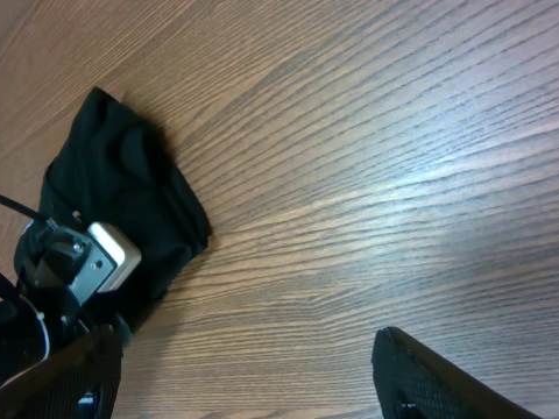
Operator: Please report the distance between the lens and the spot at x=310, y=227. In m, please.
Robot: 0.313 m
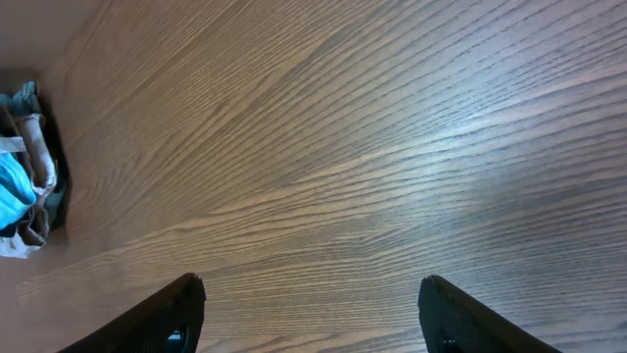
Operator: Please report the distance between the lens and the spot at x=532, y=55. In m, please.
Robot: 0.227 m
